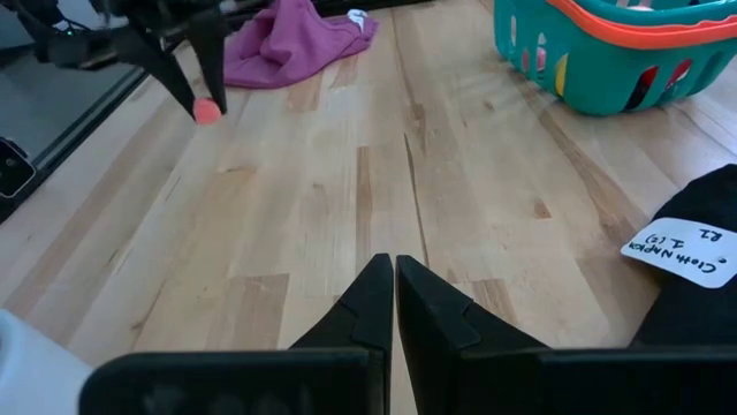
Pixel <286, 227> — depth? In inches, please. Roughly 10.9 in.
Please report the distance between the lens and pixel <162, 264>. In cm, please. It's roughly 26.5 cm from the lens.
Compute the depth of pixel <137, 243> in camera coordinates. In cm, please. Roughly 28.4 cm from the viewpoint.
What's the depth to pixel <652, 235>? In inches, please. Around 8.2 in.
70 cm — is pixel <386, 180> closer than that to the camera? Yes.
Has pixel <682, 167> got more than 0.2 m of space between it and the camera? Yes.
